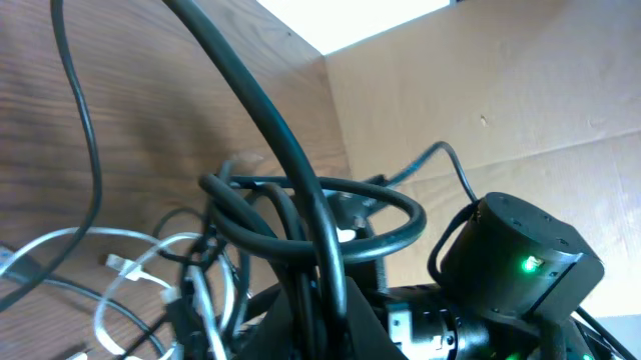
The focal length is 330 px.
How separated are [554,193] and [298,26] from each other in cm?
72.5

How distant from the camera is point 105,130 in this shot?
276mm

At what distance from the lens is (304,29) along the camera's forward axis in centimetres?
78.1

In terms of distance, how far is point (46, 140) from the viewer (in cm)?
23.2

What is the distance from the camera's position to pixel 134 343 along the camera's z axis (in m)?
0.258

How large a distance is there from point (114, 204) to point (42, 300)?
0.274 ft

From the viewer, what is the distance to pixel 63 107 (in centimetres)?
24.8

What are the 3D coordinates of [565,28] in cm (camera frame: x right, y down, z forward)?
(55.2, -34.6, 73.2)

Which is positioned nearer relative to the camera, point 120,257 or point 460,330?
point 460,330

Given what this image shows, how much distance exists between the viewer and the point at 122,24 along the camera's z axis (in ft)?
1.038

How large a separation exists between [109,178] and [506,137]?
2.718ft

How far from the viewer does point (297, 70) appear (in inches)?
28.90

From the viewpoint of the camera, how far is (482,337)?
0.646 feet

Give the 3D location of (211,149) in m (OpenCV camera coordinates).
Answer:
(-0.137, -0.038, 0.400)

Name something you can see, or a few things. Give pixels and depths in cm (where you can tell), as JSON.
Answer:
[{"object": "black cable", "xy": [300, 190]}, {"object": "white cable", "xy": [101, 312]}, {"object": "cardboard wall", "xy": [521, 90], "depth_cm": 77.5}]

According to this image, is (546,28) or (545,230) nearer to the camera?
(545,230)

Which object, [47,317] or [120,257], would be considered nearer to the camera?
[47,317]

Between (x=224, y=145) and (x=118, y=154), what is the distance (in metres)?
0.153
